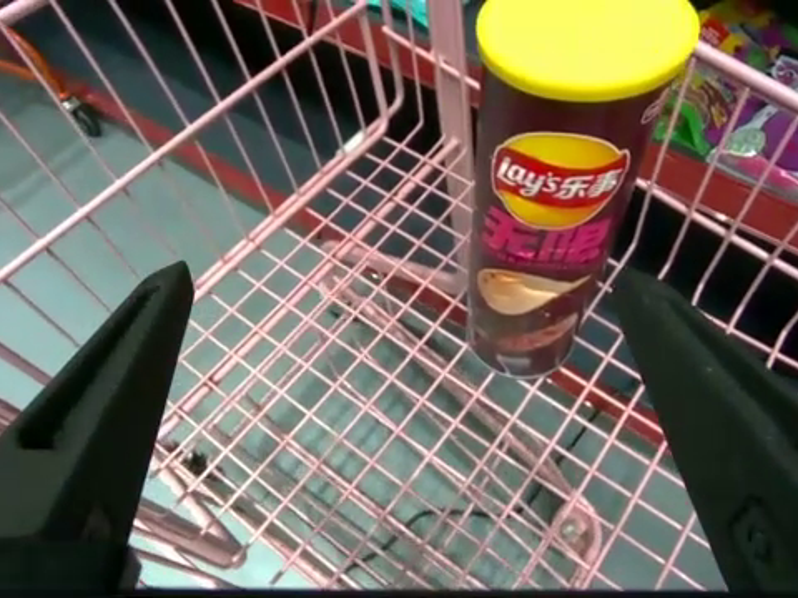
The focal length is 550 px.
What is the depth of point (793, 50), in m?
0.580
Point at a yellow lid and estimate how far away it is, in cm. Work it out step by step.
Pixel: (577, 50)
Opposite edges: (481, 51), (692, 51)
Size in pixels = 692 - 481 = 211 px
Real size ≈ 6.5 cm
Depth = focal length · real size / size in pixels = 550 · 6.5 / 211 = 16.9 cm
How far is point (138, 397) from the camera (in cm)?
9.9
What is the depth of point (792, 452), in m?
0.075
